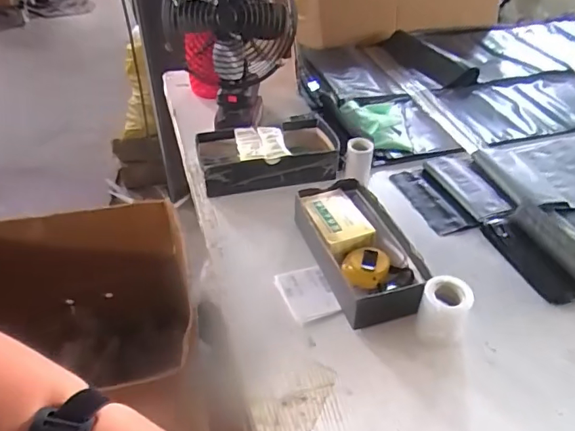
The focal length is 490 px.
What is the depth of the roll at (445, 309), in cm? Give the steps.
Edges: (454, 276), (436, 342)
True span ≈ 7.8 cm
Span in pixels = √((454 - 436)² + (342 - 276)²) = 68 px
Depth = focal length · true span / span in pixels = 490 · 7.8 / 68 = 56.2 cm
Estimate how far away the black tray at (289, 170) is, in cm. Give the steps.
Edges: (199, 165), (340, 144)
True span ≈ 23.4 cm
Span in pixels = √((340 - 199)² + (165 - 144)²) = 143 px
Depth = focal length · true span / span in pixels = 490 · 23.4 / 143 = 80.2 cm
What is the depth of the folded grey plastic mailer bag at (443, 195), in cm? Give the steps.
Edges: (389, 177), (512, 209)
True span ≈ 19.9 cm
Span in pixels = √((512 - 389)² + (209 - 177)²) = 127 px
Depth = focal length · true span / span in pixels = 490 · 19.9 / 127 = 76.8 cm
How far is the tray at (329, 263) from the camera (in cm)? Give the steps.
Edges: (331, 184), (403, 317)
True span ≈ 19.8 cm
Span in pixels = √((403 - 331)² + (317 - 184)²) = 151 px
Depth = focal length · true span / span in pixels = 490 · 19.8 / 151 = 64.3 cm
